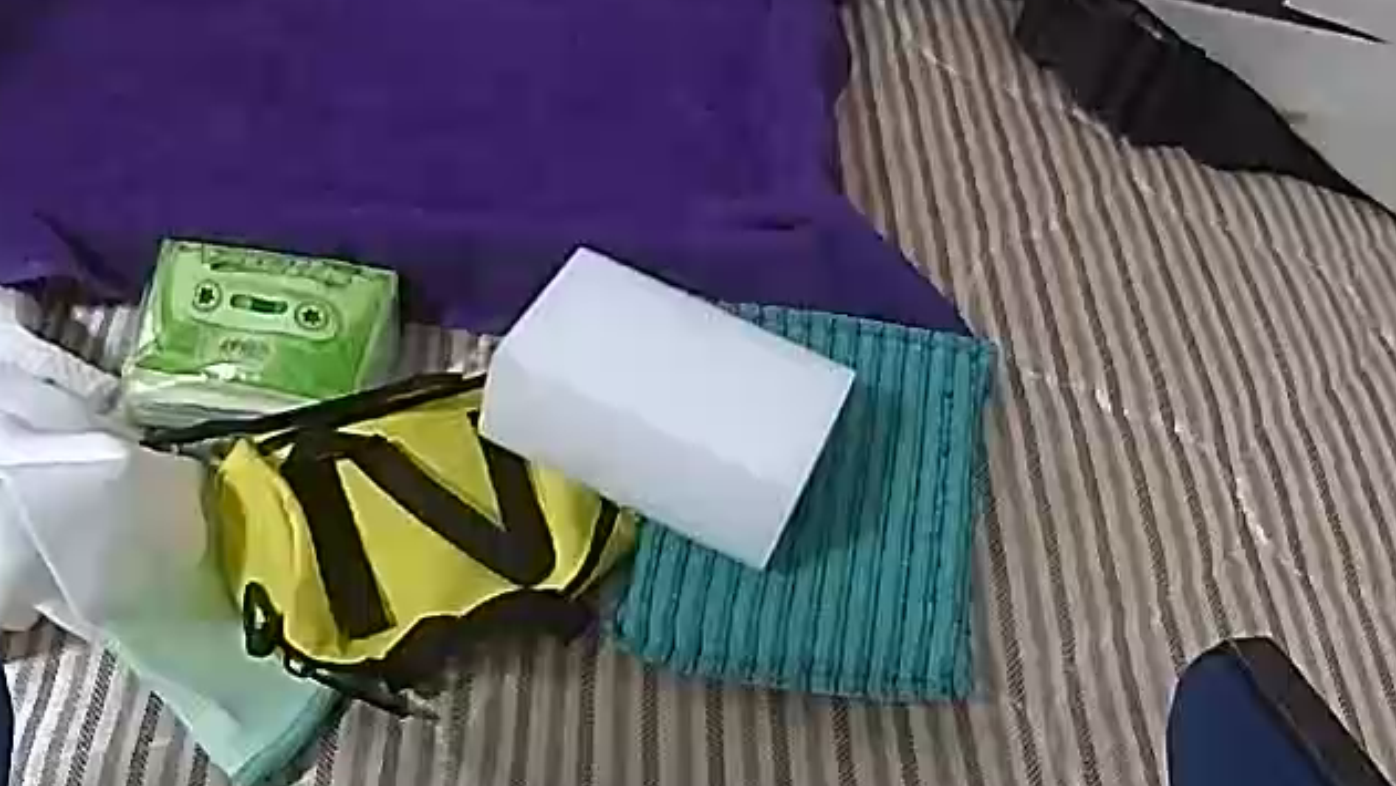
Going sideways from the right border of the picture to the white sponge block near (667,406), would the path cross the yellow drawstring pouch's horizontal position?
1. yes
2. no
Answer: 2
Which way should the camera pan to push the yellow drawstring pouch further from the centre of the view, left or right?
1. left
2. right
Answer: 2
Suppose the wrist-camera picture is spun 180 degrees. Of the green tissue pack or the yellow drawstring pouch, which ends up closer to the image's bottom?
1. the yellow drawstring pouch
2. the green tissue pack
Answer: 2
Starting at the white sponge block near (667,406) in the picture, which horizontal direction leads away from the green tissue pack, left or right?
1. left
2. right
Answer: 2
